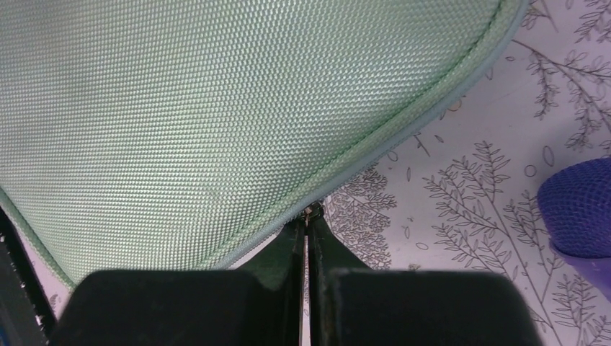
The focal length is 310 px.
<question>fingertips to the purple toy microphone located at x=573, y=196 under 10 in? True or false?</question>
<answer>True.</answer>
